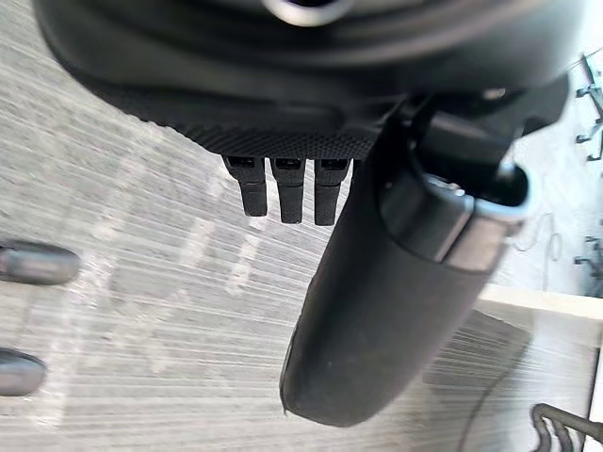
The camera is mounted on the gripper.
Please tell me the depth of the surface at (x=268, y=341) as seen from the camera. Around 715 millimeters.
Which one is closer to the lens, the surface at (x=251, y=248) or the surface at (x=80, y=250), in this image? The surface at (x=80, y=250).
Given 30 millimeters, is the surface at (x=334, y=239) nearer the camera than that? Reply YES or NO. NO.
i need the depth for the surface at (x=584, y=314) Around 741 millimeters.
